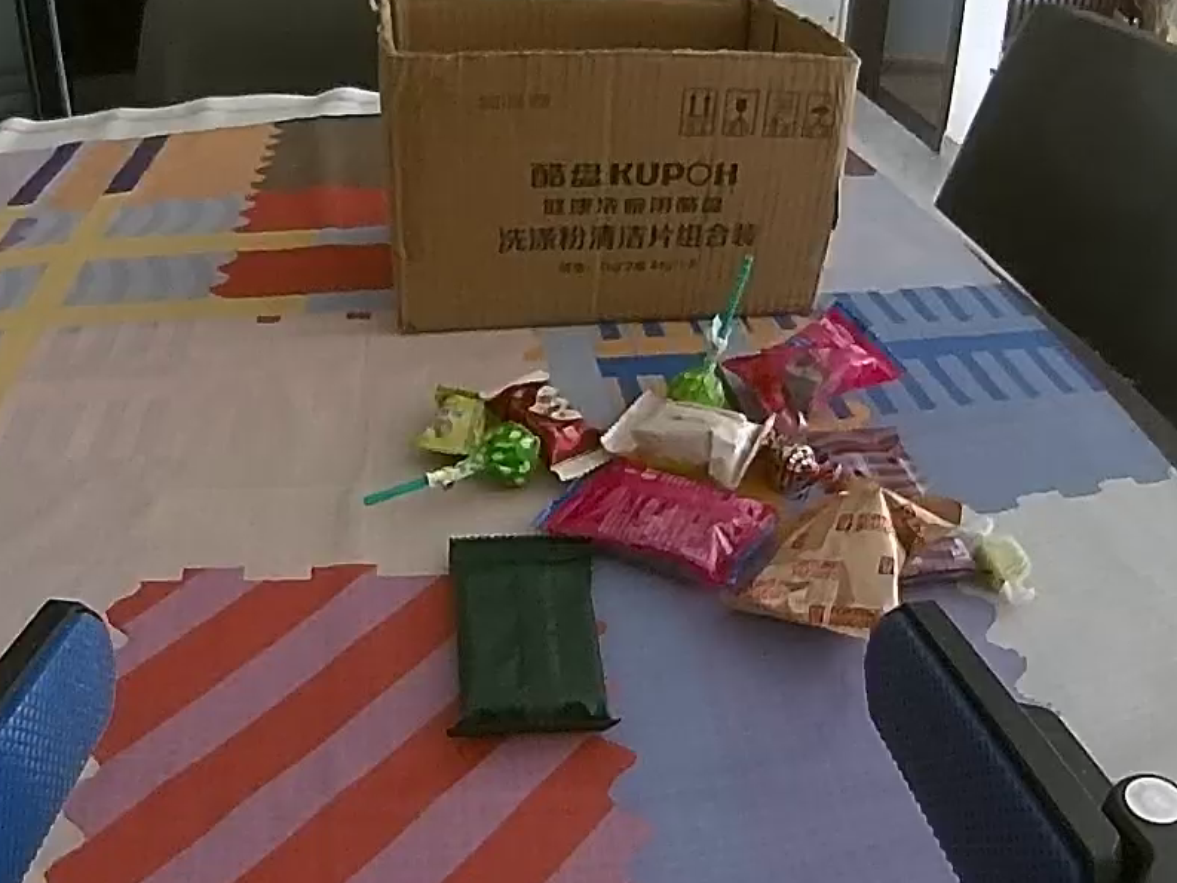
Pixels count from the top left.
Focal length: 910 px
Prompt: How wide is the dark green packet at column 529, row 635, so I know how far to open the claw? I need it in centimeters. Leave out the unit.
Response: 4.8

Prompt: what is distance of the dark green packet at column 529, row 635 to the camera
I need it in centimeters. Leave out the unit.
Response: 29.9

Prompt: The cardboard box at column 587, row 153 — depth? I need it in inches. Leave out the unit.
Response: 16.7

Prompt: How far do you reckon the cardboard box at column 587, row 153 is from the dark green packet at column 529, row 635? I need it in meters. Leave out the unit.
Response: 0.229

